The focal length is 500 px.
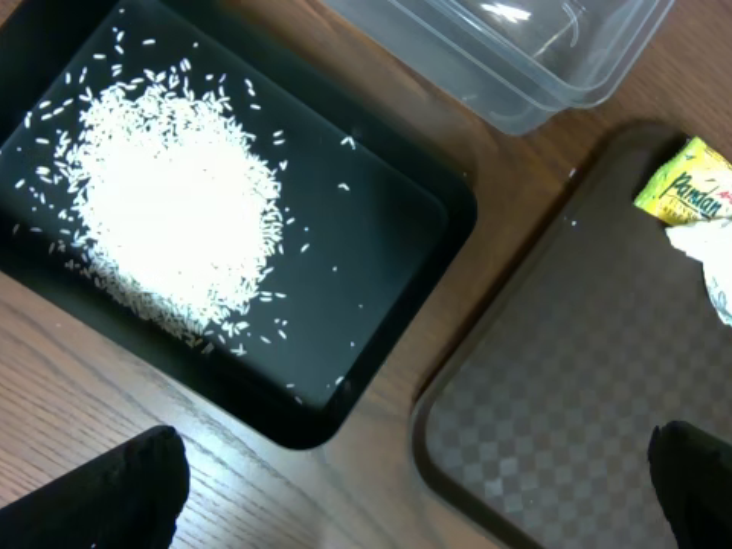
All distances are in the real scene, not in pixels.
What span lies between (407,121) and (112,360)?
0.790ft

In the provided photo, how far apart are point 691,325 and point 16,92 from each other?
461 millimetres

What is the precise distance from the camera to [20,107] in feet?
1.038

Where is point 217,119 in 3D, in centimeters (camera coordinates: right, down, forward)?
(-9.3, -9.8, 32.4)

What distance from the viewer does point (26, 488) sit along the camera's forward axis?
1.032 ft

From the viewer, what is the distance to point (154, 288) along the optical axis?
319 mm

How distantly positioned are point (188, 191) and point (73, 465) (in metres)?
0.180

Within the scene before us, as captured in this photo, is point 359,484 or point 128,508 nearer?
point 128,508

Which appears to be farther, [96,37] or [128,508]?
[96,37]

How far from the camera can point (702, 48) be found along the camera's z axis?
344 millimetres

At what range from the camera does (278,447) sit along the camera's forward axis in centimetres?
32.1

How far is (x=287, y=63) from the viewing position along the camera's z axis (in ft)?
1.020

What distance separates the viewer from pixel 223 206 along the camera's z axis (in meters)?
0.322

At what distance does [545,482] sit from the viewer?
325 mm

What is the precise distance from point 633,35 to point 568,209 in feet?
0.397

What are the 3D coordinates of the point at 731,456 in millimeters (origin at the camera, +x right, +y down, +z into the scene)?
(56, 28, 70)

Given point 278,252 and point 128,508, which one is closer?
point 128,508
